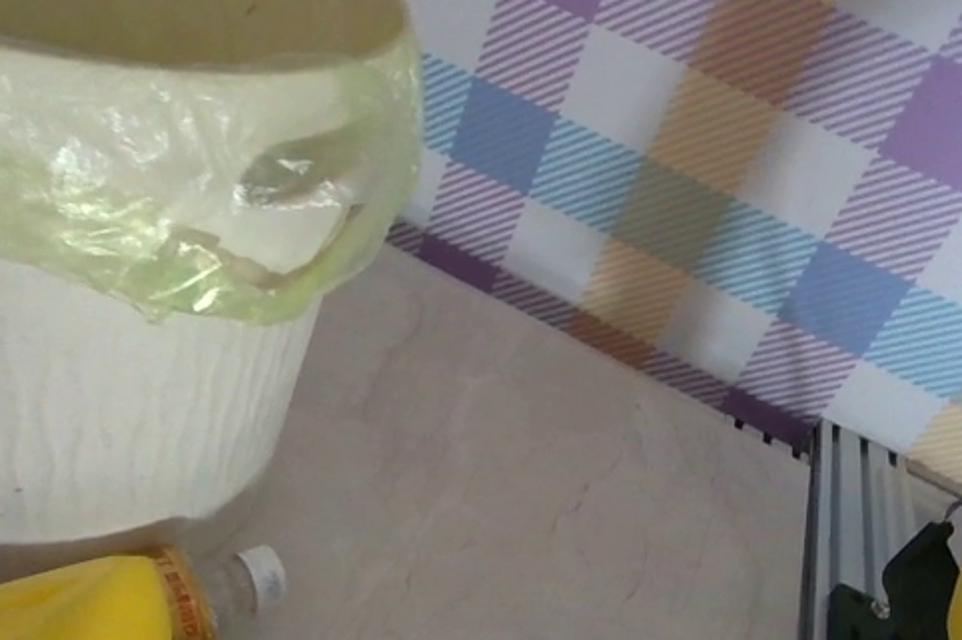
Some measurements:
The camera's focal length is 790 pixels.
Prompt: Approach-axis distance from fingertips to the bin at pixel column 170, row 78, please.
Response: 17 cm

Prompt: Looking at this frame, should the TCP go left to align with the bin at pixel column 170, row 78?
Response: yes

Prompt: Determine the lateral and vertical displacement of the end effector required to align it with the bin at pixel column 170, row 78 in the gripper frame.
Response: 11 cm to the left, 3 cm up

